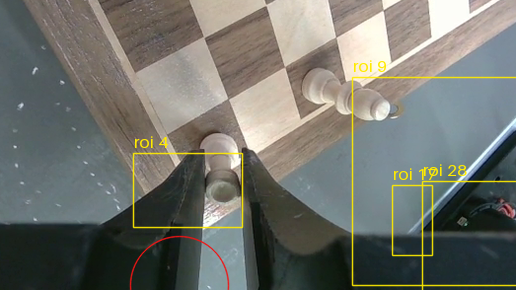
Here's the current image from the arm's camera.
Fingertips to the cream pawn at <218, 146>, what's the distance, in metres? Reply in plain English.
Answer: Distance from the fingertips to the cream pawn at <218, 146>: 0.012 m.
